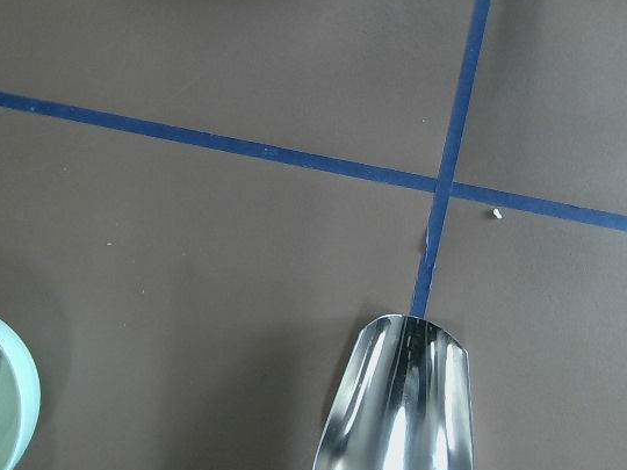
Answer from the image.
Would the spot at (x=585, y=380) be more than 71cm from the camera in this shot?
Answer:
nope
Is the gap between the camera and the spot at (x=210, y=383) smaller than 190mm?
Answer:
nope
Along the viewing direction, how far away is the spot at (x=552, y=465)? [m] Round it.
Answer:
0.35m
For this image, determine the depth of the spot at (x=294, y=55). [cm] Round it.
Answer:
37cm
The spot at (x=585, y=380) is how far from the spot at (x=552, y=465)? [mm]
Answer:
61mm
